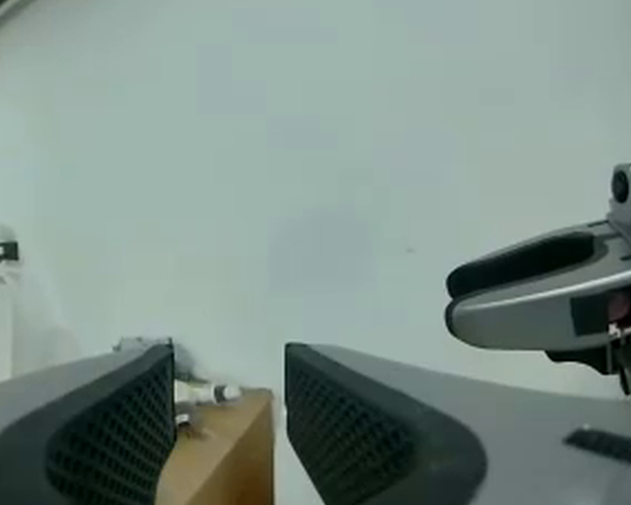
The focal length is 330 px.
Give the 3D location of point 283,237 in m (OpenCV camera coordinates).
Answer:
(-0.085, -0.041, 0.912)

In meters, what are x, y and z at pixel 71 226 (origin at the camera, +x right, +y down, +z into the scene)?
(-0.960, -0.072, 1.102)

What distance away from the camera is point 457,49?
2.473 ft

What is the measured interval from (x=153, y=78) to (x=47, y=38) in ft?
2.768

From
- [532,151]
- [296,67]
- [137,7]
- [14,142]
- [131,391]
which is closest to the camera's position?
[131,391]

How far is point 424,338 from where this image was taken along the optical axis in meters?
0.863

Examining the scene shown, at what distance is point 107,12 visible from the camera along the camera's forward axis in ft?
3.140

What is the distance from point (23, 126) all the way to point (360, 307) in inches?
66.80

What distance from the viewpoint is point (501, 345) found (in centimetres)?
16.1

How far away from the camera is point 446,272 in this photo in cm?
83.4

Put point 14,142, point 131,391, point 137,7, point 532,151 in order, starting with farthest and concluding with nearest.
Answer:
point 14,142
point 137,7
point 532,151
point 131,391

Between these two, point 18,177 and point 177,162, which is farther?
point 18,177

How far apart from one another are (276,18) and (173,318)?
100.4cm

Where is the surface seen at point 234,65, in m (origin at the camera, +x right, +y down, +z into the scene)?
(-0.224, -0.563, 0.878)

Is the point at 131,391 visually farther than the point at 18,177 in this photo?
No

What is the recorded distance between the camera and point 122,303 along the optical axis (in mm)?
1071

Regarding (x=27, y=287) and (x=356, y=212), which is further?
(x=27, y=287)

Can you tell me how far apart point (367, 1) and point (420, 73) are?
262 mm

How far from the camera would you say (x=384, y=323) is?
2.886 feet

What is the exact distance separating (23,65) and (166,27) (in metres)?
1.018

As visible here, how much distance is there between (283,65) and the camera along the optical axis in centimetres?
84.9

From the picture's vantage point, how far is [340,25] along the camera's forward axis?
0.801m

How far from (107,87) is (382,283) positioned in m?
1.183
